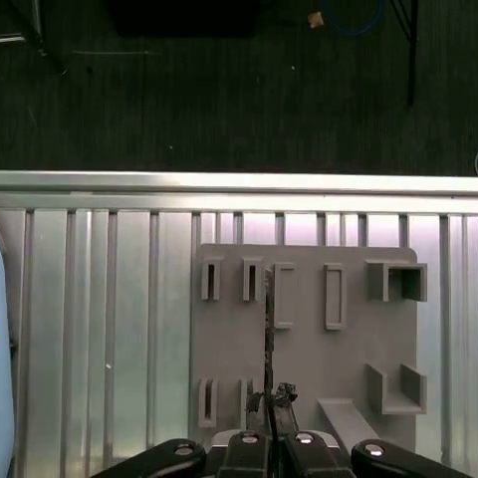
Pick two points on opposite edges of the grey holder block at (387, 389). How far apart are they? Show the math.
True span ≈ 4.8 cm
Opposite edges: (367, 389), (426, 389)
Span in the image = 426 - 367 = 59 px
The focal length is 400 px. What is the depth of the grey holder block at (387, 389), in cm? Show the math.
Distance from the camera = focal length × true span / span in the image = 400 × 4.8 / 59 = 32.5 cm
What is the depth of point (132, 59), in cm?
118.6
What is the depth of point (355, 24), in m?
1.204
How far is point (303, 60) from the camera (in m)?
1.193
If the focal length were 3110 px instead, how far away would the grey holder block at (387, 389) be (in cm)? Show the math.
Distance from the camera = focal length × true span / span in the image = 3110 × 4.8 / 59 = 253.0 cm
